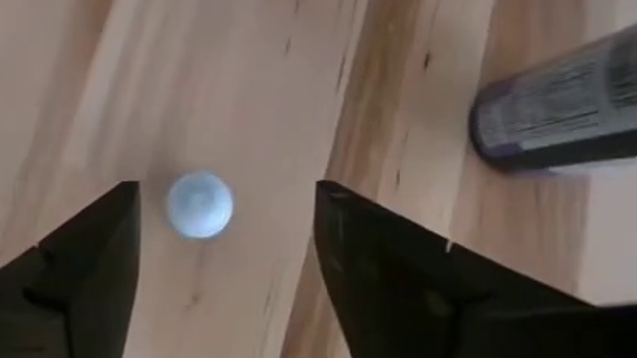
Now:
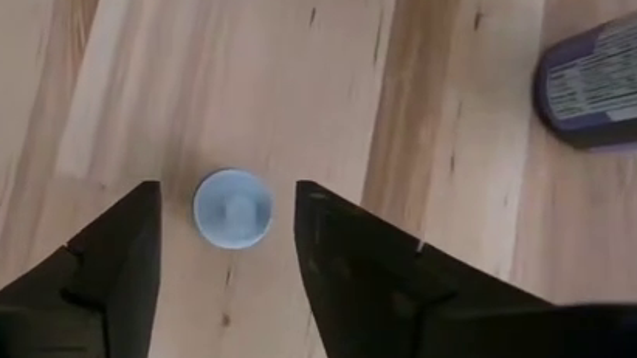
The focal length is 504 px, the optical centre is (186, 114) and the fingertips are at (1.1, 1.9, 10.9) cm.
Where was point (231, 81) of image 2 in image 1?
[214, 98]
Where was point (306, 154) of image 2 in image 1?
[272, 164]
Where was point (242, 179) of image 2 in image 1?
[212, 181]
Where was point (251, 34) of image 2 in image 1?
[234, 59]
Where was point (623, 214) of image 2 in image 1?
[537, 231]
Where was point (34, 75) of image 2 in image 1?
[46, 82]
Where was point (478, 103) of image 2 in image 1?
[422, 131]
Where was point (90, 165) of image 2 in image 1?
[90, 159]
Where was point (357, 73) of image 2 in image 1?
[320, 100]
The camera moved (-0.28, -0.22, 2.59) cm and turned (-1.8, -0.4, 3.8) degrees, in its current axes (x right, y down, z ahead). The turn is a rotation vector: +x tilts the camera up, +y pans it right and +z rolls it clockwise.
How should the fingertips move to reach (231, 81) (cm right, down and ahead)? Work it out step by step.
Match in image 1: (214, 98)
Lens distortion: small
With the camera's turn undone = (214, 98) rotated by (1.8, 0.4, -3.8) degrees = (216, 80)
Shift in x = 216 - 231 = -15 px
Pixels from centre = 216 - 186 = 30 px
Depth = (focal length · move right - pixels from centre · move ahead) / shift = (504 · (-0.28) - 30 · 2.59) / (-15) = (-141.12 - 77.7) / (-15) = -218.82 / (-15) = 14.6 cm
Right of the camera = (x - centre x) · depth / focal length = (231 - 186) · 14.6 / 504 = 1.3 cm
Down from the camera = (y - centre y) · depth / focal length = (81 - 114) · 14.6 / 504 = -1.0 cm
Offset = (right, down, depth) - fingertips = (1.3, -1.0, 14.6) - (1.1, 1.9, 10.9) = (0.2, -2.9, 3.7) cm
Between the fingers? no
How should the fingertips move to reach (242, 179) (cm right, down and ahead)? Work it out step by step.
Match in image 1: (212, 181)
Lens distortion: small
With the camera's turn undone = (212, 181) rotated by (1.8, 0.4, -3.8) degrees = (219, 163)
Shift in x = 219 - 242 = -23 px
Pixels from centre = 219 - 186 = 33 px
Depth = (focal length · move right - pixels from centre · move ahead) / shift = (504 · (-0.28) - 33 · 2.59) / (-23) = (-141.12 - 85.47) / (-23) = -226.59 / (-23) = 9.9 cm
Right of the camera = (x - centre x) · depth / focal length = (242 - 186) · 9.9 / 504 = 1.1 cm
Down from the camera = (y - centre y) · depth / focal length = (179 - 114) · 9.9 / 504 = 1.3 cm
Offset = (right, down, depth) - fingertips = (1.1, 1.3, 9.9) - (1.1, 1.9, 10.9) = (0.0, -0.6, -1.0) cm
Between the fingers? yes
